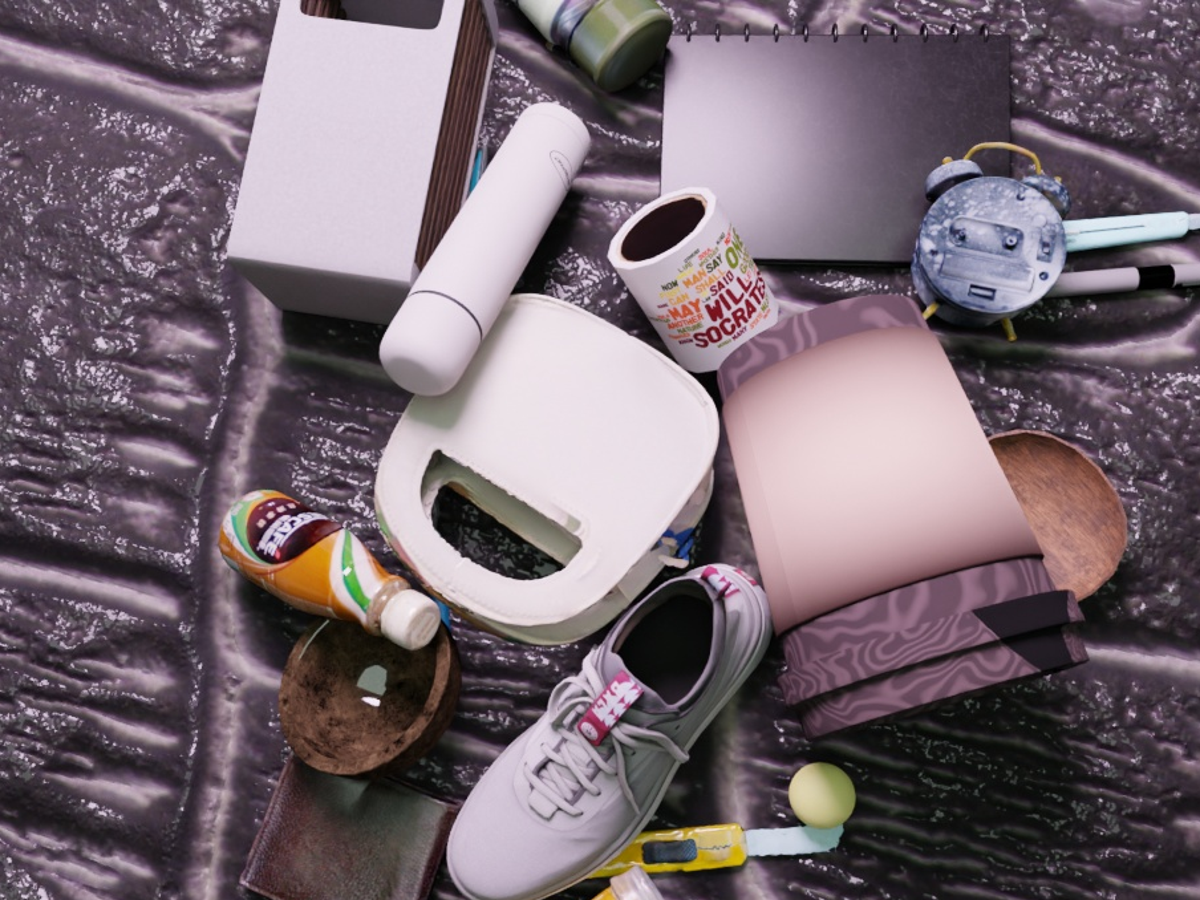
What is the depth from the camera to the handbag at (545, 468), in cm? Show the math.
Edges: (665, 355), (432, 594)
Actual span across the line of sight ≈ 20.9 cm
Span in the image = sqrt((665 - 432)^2 + (594 - 355)^2) = 334 px
Focal length ≈ 1220 px
Depth = focal length * actual span / span in the image = 1220 * 20.9 / 334 = 76.3 cm
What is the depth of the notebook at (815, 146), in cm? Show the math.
Edges: (662, 137), (1011, 137)
Actual span across the line of sight ≈ 23.6 cm
Span in the image = 1011 - 662 = 349 px
Depth = focal length * actual span / span in the image = 1220 * 23.6 / 349 = 82.5 cm
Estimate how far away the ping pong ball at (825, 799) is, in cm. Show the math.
Edges: (787, 795), (856, 795)
Actual span across the line of sight ≈ 4.2 cm
Span in the image = 856 - 787 = 69 px
Depth = focal length * actual span / span in the image = 1220 * 4.2 / 69 = 74.3 cm
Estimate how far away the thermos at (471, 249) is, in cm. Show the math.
Edges: (569, 109), (401, 387)
Actual span across the line of sight ≈ 20.2 cm
Span in the image = sqrt((569 - 401)^2 + (387 - 109)^2) = 325 px
Depth = focal length * actual span / span in the image = 1220 * 20.2 / 325 = 75.8 cm
